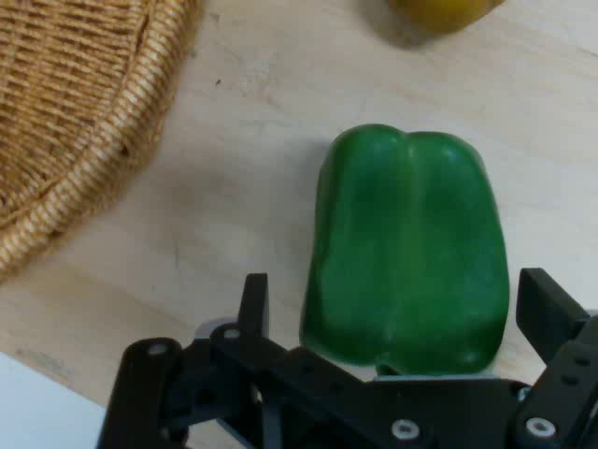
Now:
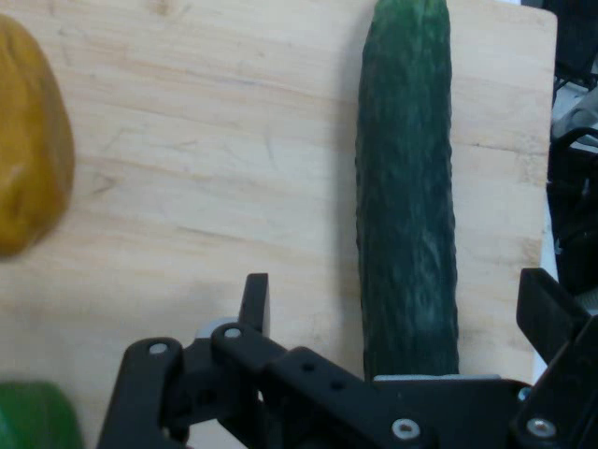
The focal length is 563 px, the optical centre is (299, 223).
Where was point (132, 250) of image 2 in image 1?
[538, 64]
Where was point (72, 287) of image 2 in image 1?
[474, 90]
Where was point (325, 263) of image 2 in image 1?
out of view
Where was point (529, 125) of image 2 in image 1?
out of view
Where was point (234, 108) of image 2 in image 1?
out of view
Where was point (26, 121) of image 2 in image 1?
out of view
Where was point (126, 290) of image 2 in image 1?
[528, 103]
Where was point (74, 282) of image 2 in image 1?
[477, 85]
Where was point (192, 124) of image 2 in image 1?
out of view
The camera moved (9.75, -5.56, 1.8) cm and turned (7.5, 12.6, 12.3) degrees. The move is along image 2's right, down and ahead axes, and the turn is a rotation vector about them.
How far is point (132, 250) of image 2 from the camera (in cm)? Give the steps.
In image 1: (538, 64)
Lens distortion: small
Corrected for the turn = (538, 64) rotated by (-7.5, -12.6, -12.3) degrees = (371, 118)
Disparity in x = 371 - 132 = 239 px
Pixels from centre = 371 - 299 = 72 px
Depth = (focal length * move right - pixels from centre * move ahead) / disparity = (563 * 9.75 - 72 * 1.8) / 239 = (5489.25 - 129.6) / 239 = 5359.65 / 239 = 22.4 cm
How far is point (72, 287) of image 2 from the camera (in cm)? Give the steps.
In image 1: (474, 90)
Lens distortion: small
Corrected for the turn = (474, 90) rotated by (-7.5, -12.6, -12.3) degrees = (321, 150)
Disparity in x = 321 - 72 = 249 px
Pixels from centre = 321 - 299 = 22 px
Depth = (focal length * move right - pixels from centre * move ahead) / disparity = (563 * 9.75 - 22 * 1.8) / 249 = (5489.25 - 39.6) / 249 = 5449.65 / 249 = 21.9 cm
